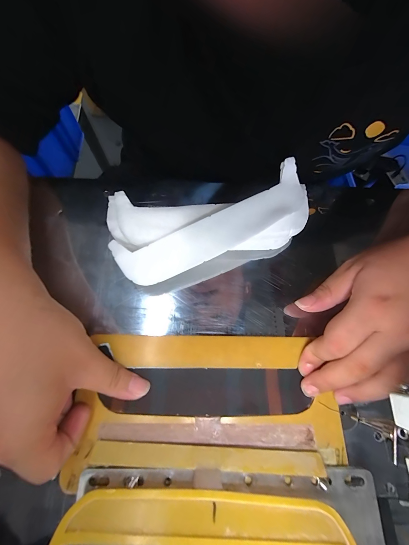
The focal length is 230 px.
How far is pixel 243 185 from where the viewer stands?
0.999ft

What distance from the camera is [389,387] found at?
6.70 inches

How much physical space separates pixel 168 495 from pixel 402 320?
20.7 cm

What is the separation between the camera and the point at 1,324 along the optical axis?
13.8 centimetres

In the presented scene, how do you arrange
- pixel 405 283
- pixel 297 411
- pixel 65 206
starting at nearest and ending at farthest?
1. pixel 405 283
2. pixel 297 411
3. pixel 65 206

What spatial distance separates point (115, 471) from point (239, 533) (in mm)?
94

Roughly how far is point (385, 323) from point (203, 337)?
14.6 centimetres

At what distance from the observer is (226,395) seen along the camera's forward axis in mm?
199

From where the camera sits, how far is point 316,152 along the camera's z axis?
259mm

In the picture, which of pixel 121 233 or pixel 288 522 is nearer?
pixel 288 522

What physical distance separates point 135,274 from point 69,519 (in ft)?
0.553

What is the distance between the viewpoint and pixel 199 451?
178 millimetres

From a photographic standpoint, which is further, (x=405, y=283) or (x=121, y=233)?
(x=121, y=233)

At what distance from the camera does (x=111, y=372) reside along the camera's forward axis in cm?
18.4

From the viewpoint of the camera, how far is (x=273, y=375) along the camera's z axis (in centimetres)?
20.6

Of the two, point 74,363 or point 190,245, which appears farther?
point 190,245

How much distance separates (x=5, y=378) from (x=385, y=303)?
25.5cm

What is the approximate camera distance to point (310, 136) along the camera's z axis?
0.257 meters

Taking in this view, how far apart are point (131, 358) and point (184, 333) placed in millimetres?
52

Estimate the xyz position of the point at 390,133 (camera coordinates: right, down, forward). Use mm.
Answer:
(184, -137, 224)

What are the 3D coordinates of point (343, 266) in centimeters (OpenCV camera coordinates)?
(13.1, -0.6, 21.3)

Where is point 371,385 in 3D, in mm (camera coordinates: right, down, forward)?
(129, 88, 176)

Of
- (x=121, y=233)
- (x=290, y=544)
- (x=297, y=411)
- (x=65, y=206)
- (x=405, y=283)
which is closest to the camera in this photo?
(x=290, y=544)
